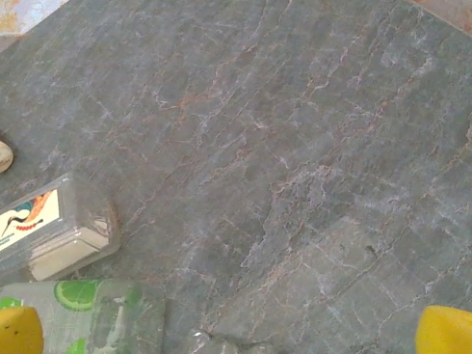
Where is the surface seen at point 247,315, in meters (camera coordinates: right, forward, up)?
(0.007, 0.253, -0.093)

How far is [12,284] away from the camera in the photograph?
253 millimetres

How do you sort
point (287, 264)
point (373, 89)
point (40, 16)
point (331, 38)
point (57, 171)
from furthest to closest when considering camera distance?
point (40, 16) → point (57, 171) → point (331, 38) → point (373, 89) → point (287, 264)

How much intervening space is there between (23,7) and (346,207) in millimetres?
454

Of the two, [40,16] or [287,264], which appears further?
[40,16]

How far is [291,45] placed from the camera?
13.39 inches

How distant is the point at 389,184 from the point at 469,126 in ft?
0.226

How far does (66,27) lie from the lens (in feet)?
1.488

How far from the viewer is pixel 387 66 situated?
0.303 meters

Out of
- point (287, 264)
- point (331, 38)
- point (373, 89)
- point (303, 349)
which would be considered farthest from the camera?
point (331, 38)

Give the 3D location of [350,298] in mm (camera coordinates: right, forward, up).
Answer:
(73, 239, -77)

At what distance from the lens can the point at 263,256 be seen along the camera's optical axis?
26.6 centimetres

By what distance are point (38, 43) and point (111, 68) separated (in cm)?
13.3

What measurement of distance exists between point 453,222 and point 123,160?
0.865 feet

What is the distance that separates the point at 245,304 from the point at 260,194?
0.081m

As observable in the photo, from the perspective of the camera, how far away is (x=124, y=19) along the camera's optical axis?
0.426 meters

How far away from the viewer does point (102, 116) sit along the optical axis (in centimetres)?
37.1

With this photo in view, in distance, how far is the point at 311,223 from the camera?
26.7cm

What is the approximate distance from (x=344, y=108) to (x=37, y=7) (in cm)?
40.7

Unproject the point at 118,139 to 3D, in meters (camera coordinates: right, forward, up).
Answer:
(-0.111, 0.352, 0.035)

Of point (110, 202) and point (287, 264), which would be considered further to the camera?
point (110, 202)

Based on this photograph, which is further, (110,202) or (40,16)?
(40,16)

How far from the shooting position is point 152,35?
1.314 feet
